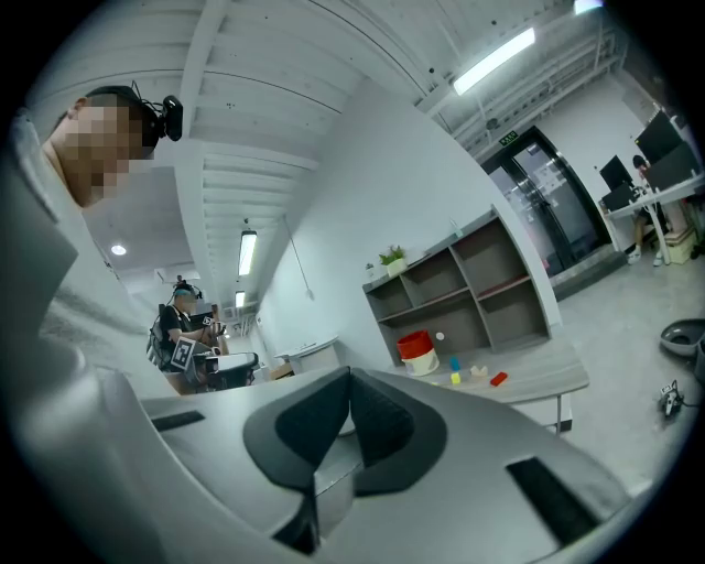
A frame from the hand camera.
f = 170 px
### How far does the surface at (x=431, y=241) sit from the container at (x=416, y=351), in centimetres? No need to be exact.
about 60 centimetres

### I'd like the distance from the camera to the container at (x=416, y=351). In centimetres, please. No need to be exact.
about 77 centimetres

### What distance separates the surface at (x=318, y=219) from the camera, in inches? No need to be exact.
about 64 inches

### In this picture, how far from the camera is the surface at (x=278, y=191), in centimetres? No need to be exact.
about 183 centimetres

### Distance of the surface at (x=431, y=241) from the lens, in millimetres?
about 865 millimetres

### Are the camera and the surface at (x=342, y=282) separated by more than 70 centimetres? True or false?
true

